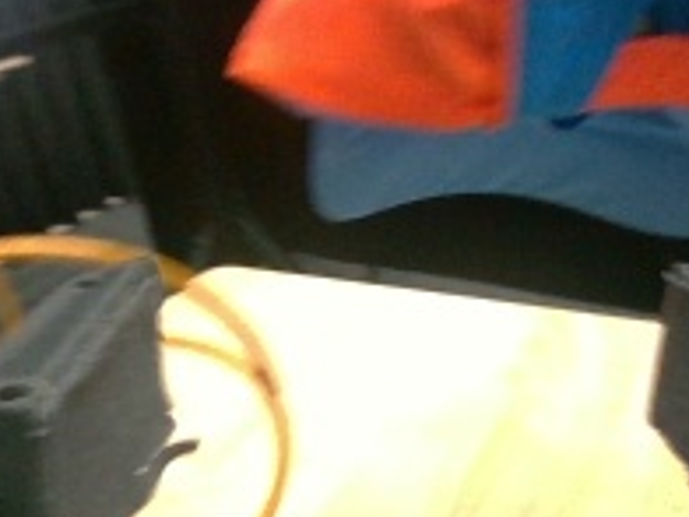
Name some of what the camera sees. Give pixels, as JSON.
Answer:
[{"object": "cap", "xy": [652, 26]}]

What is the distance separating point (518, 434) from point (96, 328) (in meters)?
0.445

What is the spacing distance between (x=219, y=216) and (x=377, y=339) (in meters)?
1.114

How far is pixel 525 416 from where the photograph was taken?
509 mm

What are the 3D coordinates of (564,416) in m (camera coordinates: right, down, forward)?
(0.146, 0.105, 0.503)

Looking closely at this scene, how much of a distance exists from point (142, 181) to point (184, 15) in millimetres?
361

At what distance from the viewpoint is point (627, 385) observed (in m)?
0.525

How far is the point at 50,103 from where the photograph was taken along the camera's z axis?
2.427 meters

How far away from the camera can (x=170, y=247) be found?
1732 millimetres

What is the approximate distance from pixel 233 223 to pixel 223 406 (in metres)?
1.153

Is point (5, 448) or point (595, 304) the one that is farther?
point (595, 304)

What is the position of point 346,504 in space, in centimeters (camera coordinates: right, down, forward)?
(0.1, 14.9, 45.7)

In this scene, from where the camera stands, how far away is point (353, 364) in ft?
1.958

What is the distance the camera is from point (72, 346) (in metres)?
0.080

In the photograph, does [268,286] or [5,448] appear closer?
[5,448]

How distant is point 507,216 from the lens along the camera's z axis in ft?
5.102

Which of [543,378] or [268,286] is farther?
[268,286]

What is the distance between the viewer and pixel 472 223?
1608 mm
